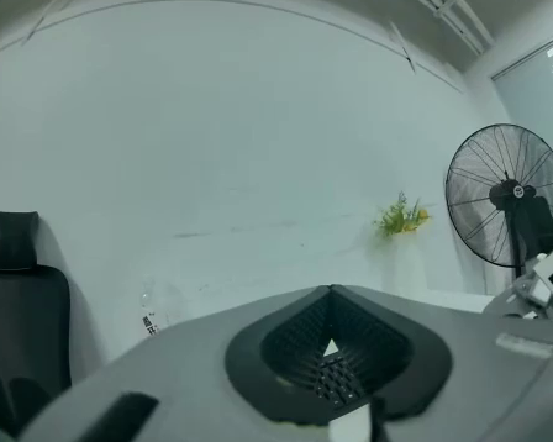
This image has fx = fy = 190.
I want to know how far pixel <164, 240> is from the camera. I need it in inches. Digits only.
17.6

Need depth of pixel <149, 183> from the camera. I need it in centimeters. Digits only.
45.1

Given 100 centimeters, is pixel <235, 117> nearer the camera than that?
Yes

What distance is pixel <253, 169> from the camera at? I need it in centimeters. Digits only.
50.7

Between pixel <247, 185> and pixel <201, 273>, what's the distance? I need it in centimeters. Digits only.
24.9

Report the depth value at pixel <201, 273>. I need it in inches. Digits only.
18.0

